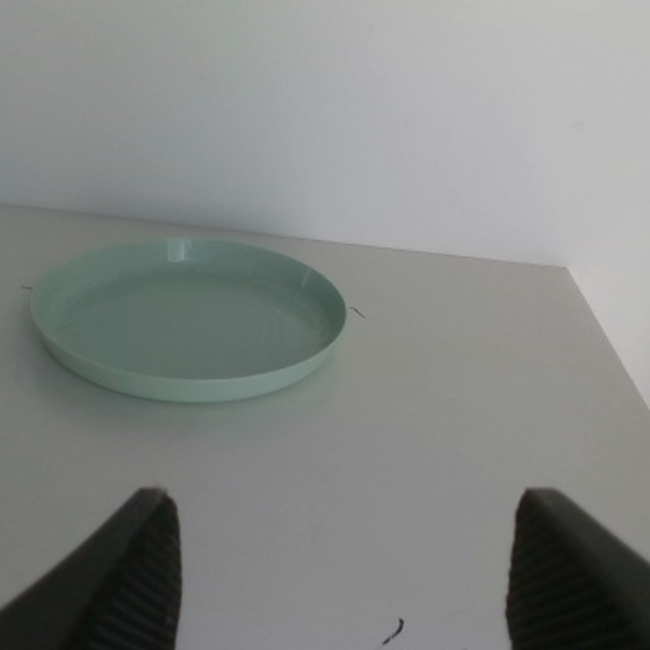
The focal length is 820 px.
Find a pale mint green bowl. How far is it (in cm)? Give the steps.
Pixel: (183, 318)
Edges: (35, 320), (343, 320)
Size in the image = 343 - 35 = 308 px
Physical size ≈ 17.8 cm
Depth = focal length × physical size / size in the image = 820 × 17.8 / 308 = 47.4 cm
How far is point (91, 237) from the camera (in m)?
0.605
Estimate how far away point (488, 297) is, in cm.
58.4
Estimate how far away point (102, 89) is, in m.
0.600
